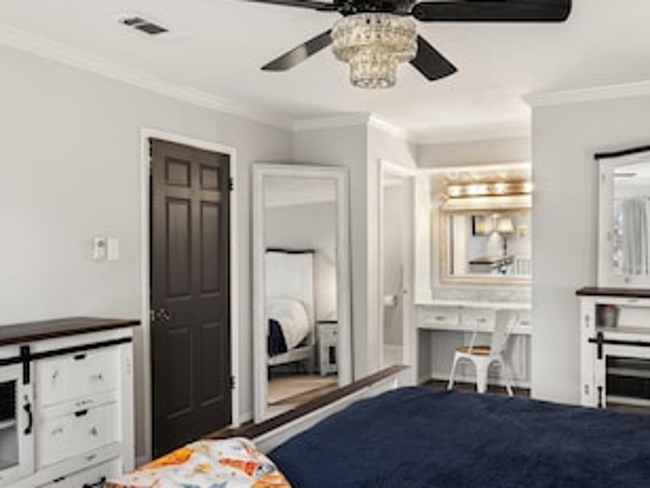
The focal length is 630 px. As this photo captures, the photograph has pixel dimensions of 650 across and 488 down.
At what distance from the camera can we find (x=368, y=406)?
7.66ft

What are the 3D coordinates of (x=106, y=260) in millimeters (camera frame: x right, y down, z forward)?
(-1257, 100, 3743)

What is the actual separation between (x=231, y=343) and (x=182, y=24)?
7.91 ft

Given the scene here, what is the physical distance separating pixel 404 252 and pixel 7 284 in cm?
364

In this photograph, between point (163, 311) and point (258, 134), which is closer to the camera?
point (163, 311)

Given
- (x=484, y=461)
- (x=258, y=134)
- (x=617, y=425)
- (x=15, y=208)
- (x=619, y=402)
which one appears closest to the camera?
(x=484, y=461)

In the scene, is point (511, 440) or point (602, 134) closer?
point (511, 440)

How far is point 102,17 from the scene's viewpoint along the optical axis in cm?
303

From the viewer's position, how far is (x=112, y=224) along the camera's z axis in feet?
12.4

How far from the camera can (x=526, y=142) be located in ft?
18.3

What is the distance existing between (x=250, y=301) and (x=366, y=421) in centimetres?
277

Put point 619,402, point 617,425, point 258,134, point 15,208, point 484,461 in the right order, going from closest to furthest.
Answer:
point 484,461 < point 617,425 < point 15,208 < point 619,402 < point 258,134

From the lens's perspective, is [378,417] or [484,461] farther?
[378,417]

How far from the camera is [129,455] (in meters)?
3.30

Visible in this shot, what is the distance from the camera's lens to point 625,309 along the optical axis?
13.3 ft

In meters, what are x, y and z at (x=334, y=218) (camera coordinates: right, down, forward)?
(0.09, -0.21, 5.20)

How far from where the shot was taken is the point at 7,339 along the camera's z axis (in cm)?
271

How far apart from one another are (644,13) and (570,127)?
1534 mm

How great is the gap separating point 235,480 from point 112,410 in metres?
2.00

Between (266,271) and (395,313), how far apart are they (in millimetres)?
1523

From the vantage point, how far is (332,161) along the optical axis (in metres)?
5.26

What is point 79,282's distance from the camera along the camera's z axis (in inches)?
141

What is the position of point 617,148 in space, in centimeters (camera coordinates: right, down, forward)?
(199, -64, 421)
